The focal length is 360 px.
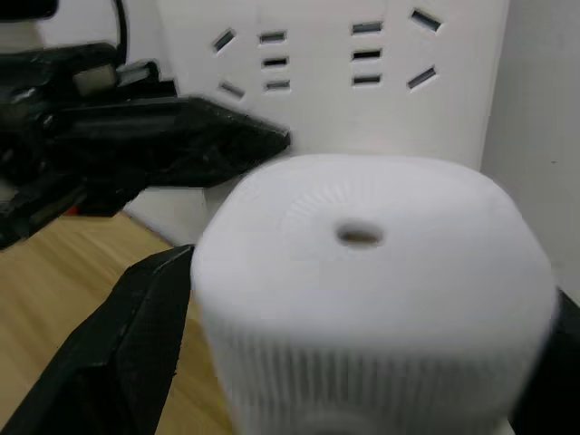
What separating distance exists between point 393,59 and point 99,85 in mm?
105

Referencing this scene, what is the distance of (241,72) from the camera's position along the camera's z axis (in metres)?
0.109

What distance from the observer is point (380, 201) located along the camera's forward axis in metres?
0.075

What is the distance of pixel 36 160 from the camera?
0.399 ft

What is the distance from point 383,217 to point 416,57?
2.08 inches

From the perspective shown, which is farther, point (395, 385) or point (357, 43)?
point (357, 43)

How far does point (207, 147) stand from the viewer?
0.381 ft

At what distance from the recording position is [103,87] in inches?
5.15

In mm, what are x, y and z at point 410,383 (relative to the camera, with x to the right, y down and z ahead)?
(21, 29, 60)

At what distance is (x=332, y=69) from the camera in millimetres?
104

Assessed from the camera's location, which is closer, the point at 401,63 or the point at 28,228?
the point at 401,63

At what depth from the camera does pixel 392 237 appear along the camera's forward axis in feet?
0.224

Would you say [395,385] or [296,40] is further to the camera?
[296,40]

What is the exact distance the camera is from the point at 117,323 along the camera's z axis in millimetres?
62

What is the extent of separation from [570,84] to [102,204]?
7.20 inches

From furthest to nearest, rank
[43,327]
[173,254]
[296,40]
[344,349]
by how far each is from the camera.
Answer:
[43,327] > [296,40] > [173,254] > [344,349]

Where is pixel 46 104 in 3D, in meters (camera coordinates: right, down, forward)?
(-0.081, -0.037, 0.115)

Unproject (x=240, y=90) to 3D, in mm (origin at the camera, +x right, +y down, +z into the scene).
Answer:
(-16, -40, 112)

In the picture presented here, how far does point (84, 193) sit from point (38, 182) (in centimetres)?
1.5

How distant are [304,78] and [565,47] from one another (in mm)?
96

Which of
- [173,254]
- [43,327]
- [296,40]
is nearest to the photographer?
[173,254]

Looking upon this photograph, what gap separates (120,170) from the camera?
126 mm
